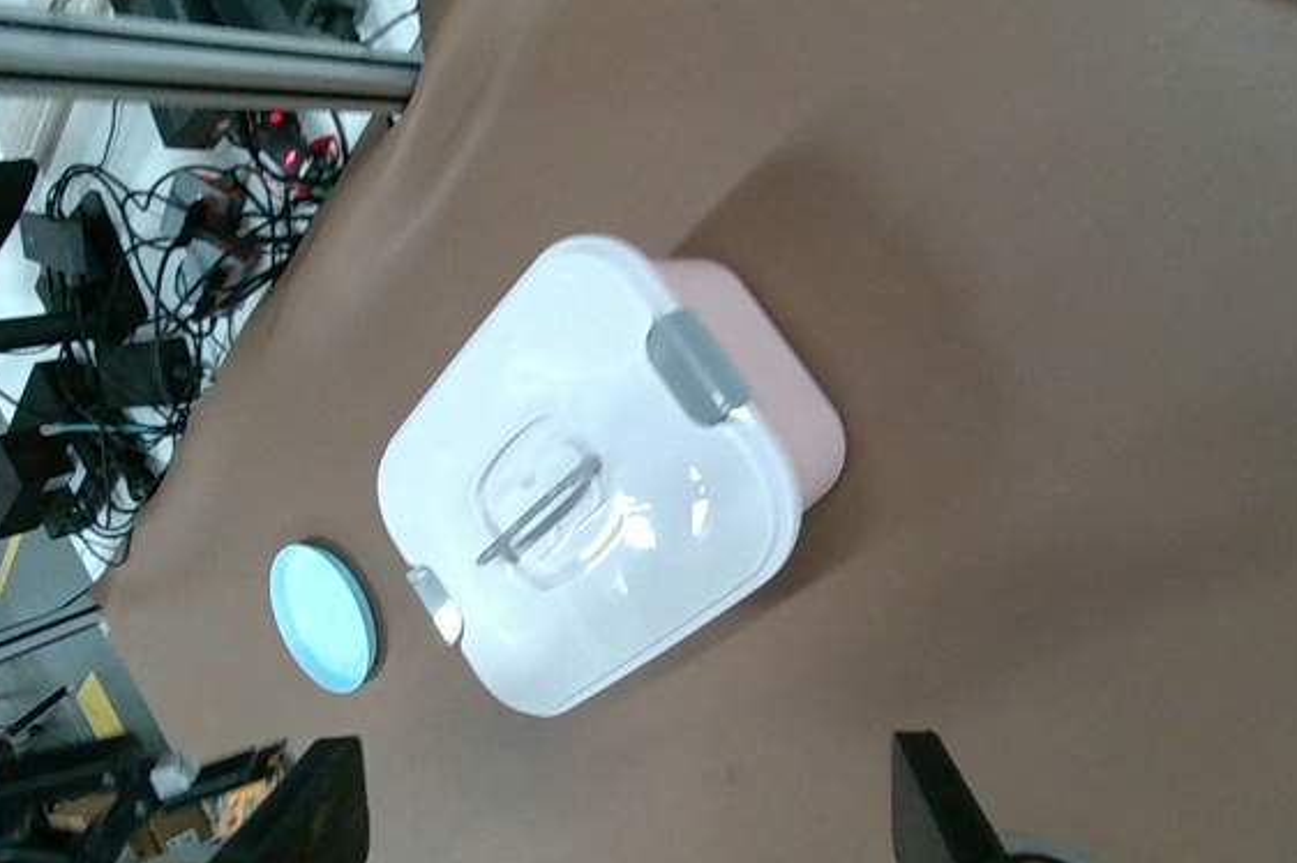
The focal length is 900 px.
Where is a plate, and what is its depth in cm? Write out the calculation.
Position in the image: (321, 608)
Edge pixels: (288, 546), (358, 686)
Span in the image = sqrt((358 - 288)^2 + (686 - 546)^2) = 157 px
Physical span ≈ 17.9 cm
Distance from the camera = focal length * physical span / span in the image = 900 * 17.9 / 157 = 102.6 cm
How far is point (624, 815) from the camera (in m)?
0.84
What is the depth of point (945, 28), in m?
0.52
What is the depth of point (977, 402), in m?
0.57
